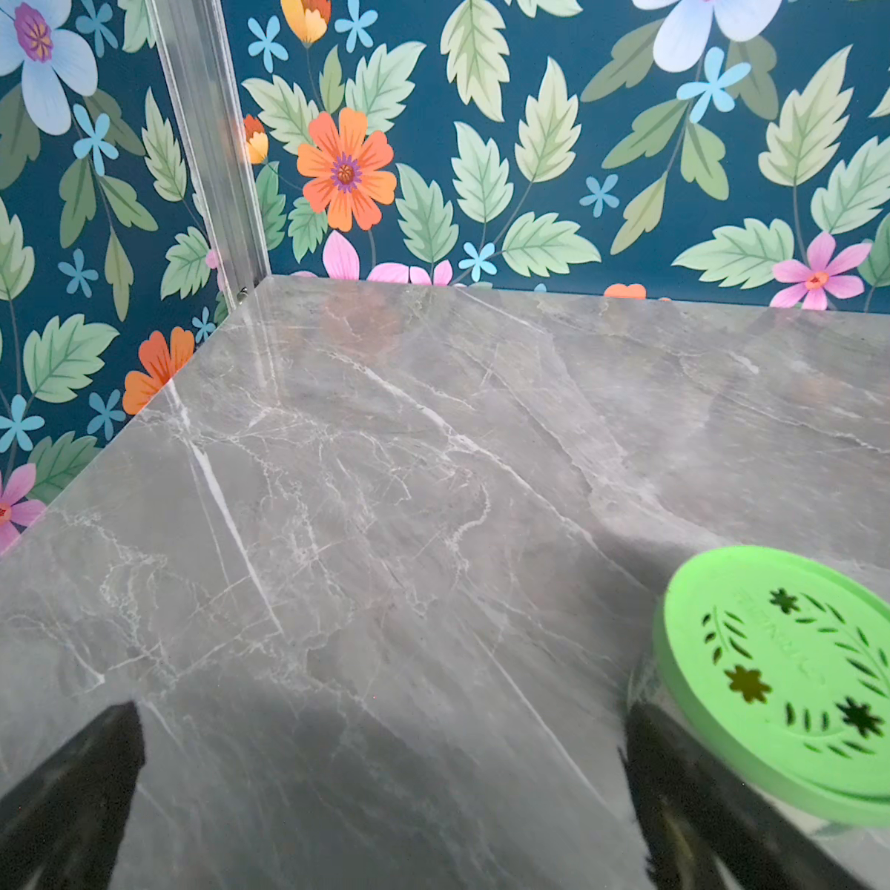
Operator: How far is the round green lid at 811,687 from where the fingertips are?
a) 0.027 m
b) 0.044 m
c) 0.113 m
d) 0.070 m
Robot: c)
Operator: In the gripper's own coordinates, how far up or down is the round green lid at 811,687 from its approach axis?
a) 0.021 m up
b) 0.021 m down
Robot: b)
